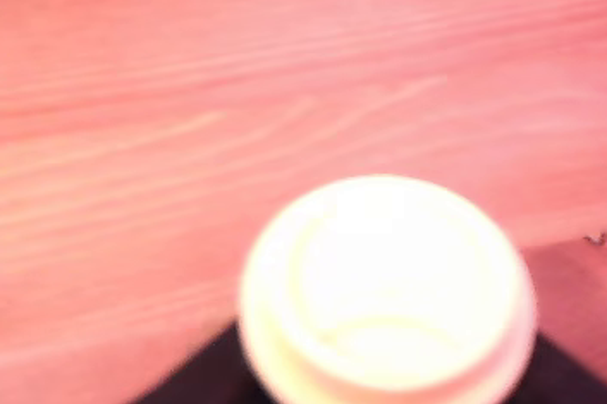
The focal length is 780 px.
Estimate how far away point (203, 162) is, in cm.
16.3
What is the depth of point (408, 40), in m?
0.19
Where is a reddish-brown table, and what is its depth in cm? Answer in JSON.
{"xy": [305, 16], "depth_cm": 19.1}
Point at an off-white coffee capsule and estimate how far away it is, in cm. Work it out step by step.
Pixel: (387, 310)
Endpoints: (275, 400), (496, 224)
Size in pixels = √((496 - 275)² + (400 - 224)²) = 283 px
Actual size ≈ 3.4 cm
Distance from the camera = focal length · actual size / size in pixels = 780 · 3.4 / 283 = 9.4 cm
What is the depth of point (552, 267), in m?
0.15
